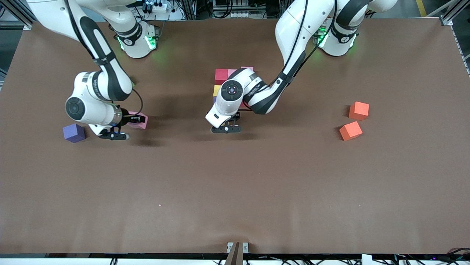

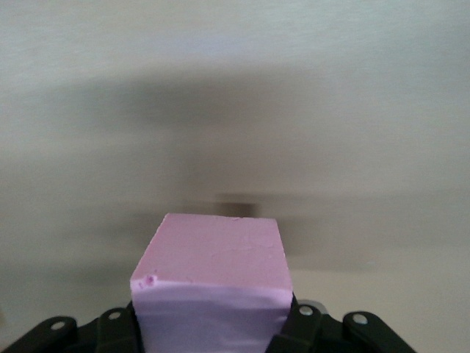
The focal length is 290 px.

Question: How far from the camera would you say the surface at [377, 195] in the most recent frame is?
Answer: Approx. 7.0 inches

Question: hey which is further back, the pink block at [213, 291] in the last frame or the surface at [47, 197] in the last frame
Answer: The surface at [47, 197] in the last frame

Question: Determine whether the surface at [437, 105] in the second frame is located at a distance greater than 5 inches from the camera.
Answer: Yes

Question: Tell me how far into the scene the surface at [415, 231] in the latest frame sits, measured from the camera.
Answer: Approx. 7.3 inches

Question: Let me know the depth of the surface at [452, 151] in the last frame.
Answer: Approx. 6.4 inches

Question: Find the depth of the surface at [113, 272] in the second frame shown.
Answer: Approx. 8.9 inches

